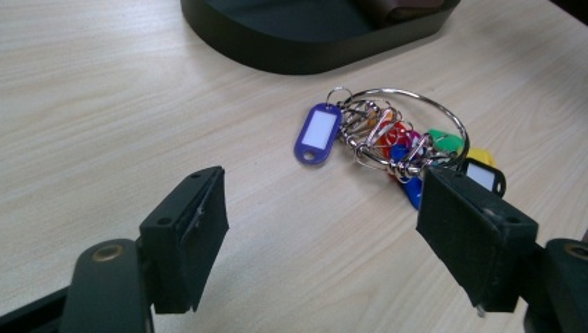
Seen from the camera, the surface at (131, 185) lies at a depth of 0.15 meters.
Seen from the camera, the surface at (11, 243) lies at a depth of 0.12 meters.
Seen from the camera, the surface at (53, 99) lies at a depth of 0.16 meters.
